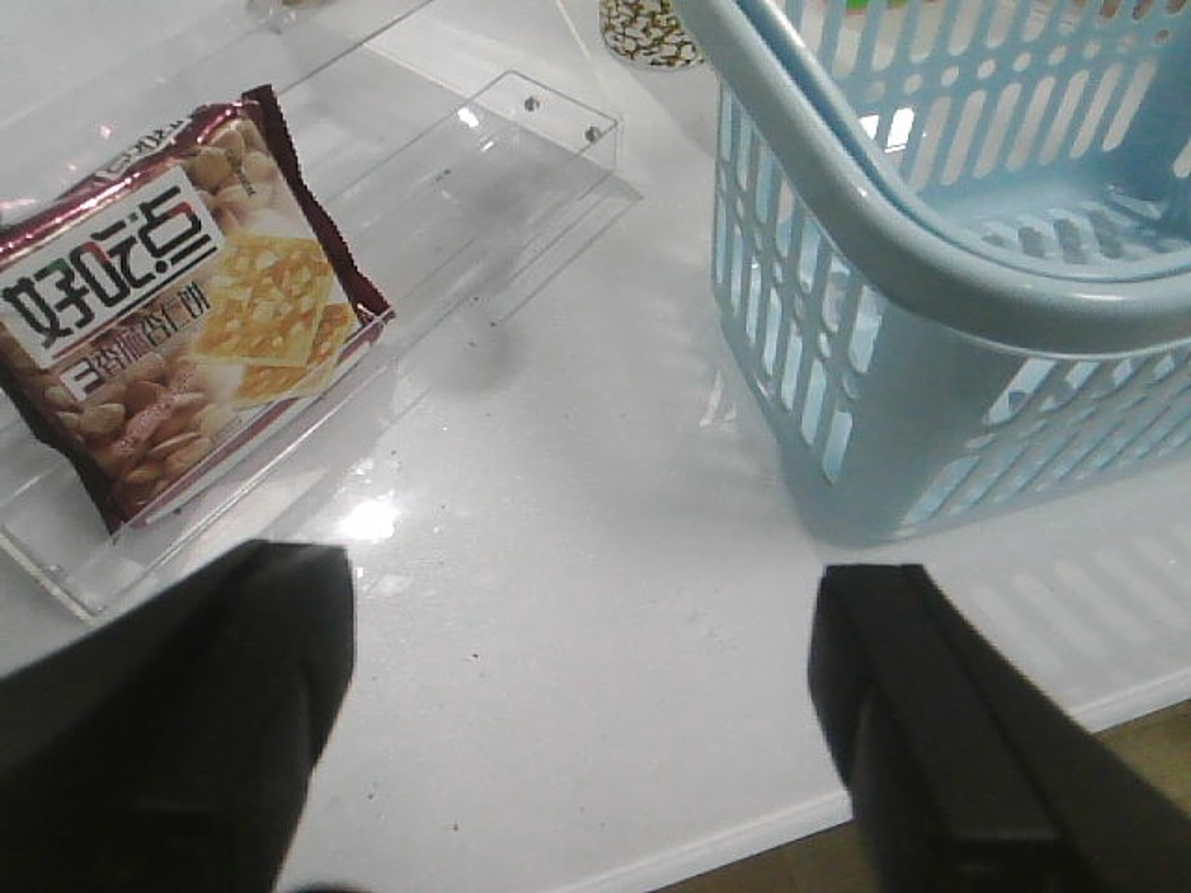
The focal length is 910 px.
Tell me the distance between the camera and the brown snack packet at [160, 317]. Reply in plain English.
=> Looking through the camera, the brown snack packet at [160, 317] is about 33.6 cm away.
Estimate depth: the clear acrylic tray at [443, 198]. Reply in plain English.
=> The clear acrylic tray at [443, 198] appears at a camera distance of 50.2 cm.
